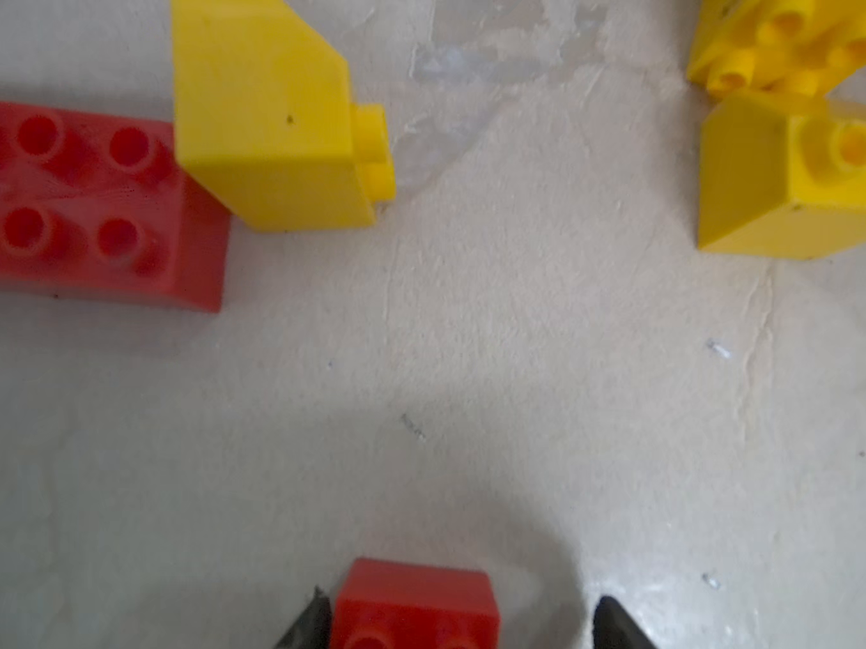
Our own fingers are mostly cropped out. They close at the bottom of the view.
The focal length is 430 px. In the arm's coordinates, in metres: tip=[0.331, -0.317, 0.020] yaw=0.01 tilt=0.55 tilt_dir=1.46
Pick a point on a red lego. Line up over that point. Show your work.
Red lego: at (25, 198)
Where the gripper would land: (460, 617)
Gap right in the image ≈ -0.083 m
Gap up in the image ≈ 0.080 m
Image right, in the arm's axes = (cos(yaw), sin(yaw)) = (cos(0.01), sin(0.01)) = (1.000, 0.010)
Image up, in the arm's axes = (-sin(yaw), cos(yaw)) = (-0.010, 1.000)
Move = gap right × image right + gap up × image up = -0.083 × (1.000, 0.010) + 0.080 × (-0.010, 1.000) = (-0.084, 0.079) m
New position = tip + move = (0.331, -0.317) + (-0.084, 0.079) = (0.247, -0.238) m
Distance to move = √((-0.084)² + 0.079²) = 0.115 m
Lined up to begin with (within 0.02 m)? 0.115 ≥ 0.02, so no
